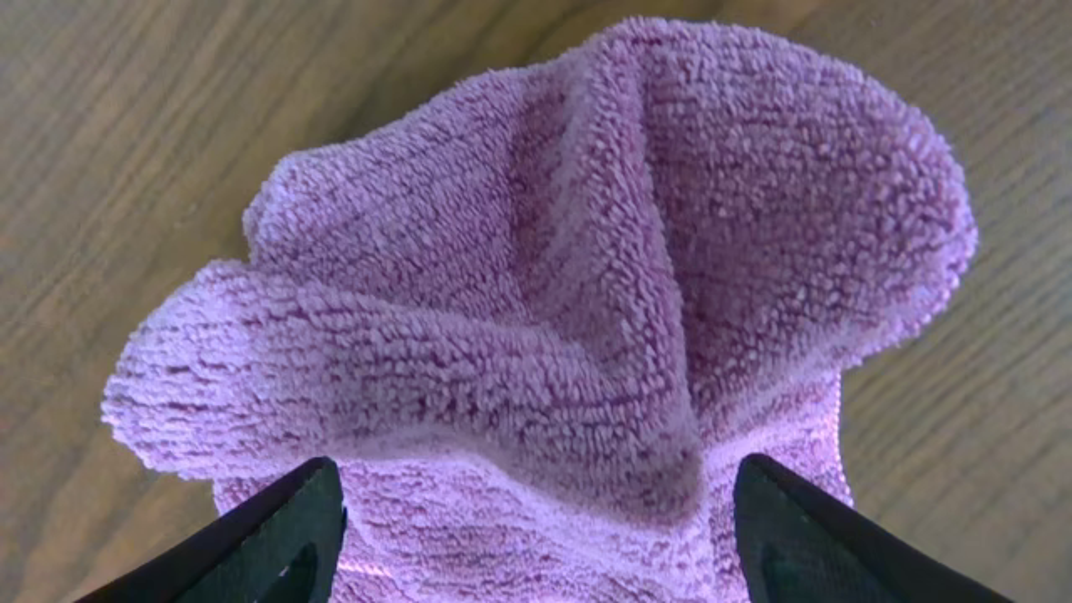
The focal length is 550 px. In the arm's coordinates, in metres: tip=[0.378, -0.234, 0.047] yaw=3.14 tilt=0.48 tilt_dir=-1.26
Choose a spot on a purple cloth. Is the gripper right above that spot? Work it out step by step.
Purple cloth: at (572, 283)
Where the gripper would land: (531, 495)
Error right in the image ≈ 0.007 m
Error up in the image ≈ 0.038 m
Image right, in the arm's axes = (cos(yaw), sin(yaw)) = (cos(3.14), sin(3.14)) = (-1.000, 0.002)
Image up, in the arm's axes = (-sin(yaw), cos(yaw)) = (-0.002, -1.000)
Move = error right · image right + error up · image up = 0.007 · (-1.000, 0.002) + 0.038 · (-0.002, -1.000) = (-0.007, -0.038) m
Target = tip + move = (0.378, -0.234) + (-0.007, -0.038) = (0.371, -0.272) m
Distance to move = √((-0.007)² + (-0.038)²) = 0.039 m
Lined up (within 0.02 m)? 0.039 ≥ 0.02, so no
